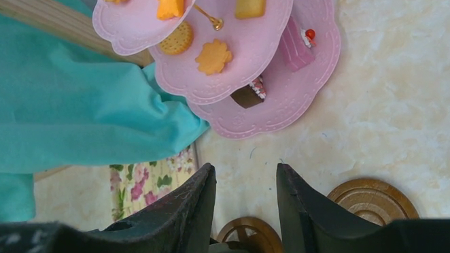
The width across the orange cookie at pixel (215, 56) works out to 4.2 centimetres.
